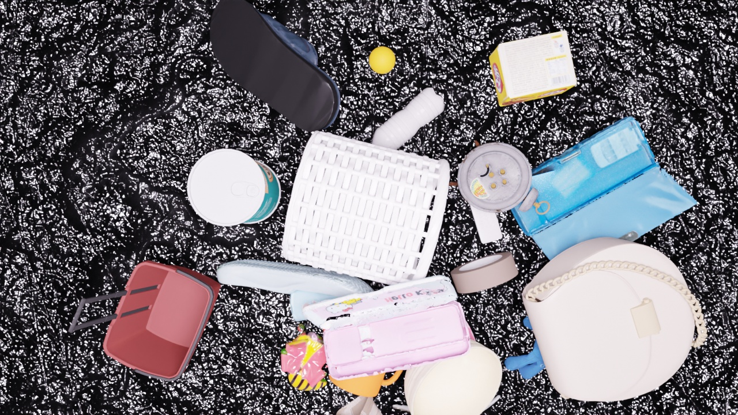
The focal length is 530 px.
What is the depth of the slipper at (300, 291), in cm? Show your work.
Opposite edges: (223, 263), (369, 292)
Real size across the view ~ 21.8 cm
Apparent size = sqrt((369 - 223)**2 + (292 - 263)**2) = 149 px
Distance = focal length * real size / apparent size = 530 * 21.8 / 149 = 77.5 cm
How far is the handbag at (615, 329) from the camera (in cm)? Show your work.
Opposite edges: (541, 356), (699, 301)
Real size across the view ~ 23.1 cm
Apparent size = sqrt((699 - 541)**2 + (356 - 301)**2) = 167 px
Distance = focal length * real size / apparent size = 530 * 23.1 / 167 = 73.3 cm
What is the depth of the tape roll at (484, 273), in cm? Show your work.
Opposite edges: (454, 284), (515, 263)
Real size across the view ~ 9.6 cm
Apparent size = sqrt((515 - 454)**2 + (284 - 263)**2) = 65 px
Distance = focal length * real size / apparent size = 530 * 9.6 / 65 = 78.3 cm
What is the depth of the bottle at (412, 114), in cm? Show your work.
Opposite edges: (379, 145), (439, 95)
Real size across the view ~ 12.0 cm
Apparent size = sqrt((439 - 379)**2 + (145 - 95)**2) = 78 px
Distance = focal length * real size / apparent size = 530 * 12.0 / 78 = 81.5 cm
